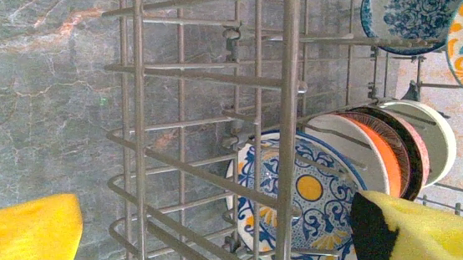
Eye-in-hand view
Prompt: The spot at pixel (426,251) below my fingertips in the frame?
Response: Yes

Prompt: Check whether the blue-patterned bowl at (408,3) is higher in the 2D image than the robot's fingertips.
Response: Yes

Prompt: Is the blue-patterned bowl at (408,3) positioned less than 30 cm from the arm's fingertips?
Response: No

